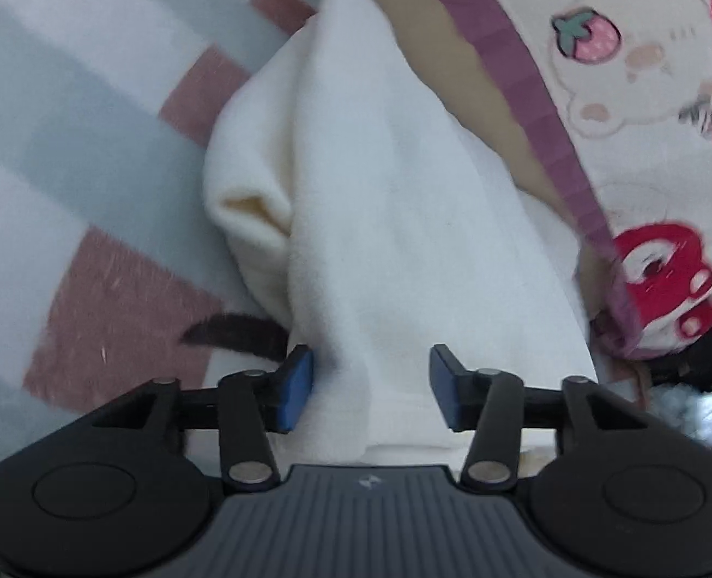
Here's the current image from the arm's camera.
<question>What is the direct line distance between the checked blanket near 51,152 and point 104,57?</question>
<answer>about 5.9 cm</answer>
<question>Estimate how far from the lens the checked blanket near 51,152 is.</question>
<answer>about 13.0 cm</answer>
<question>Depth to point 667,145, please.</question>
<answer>about 38.1 cm</answer>
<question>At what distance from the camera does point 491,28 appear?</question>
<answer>about 31.8 cm</answer>
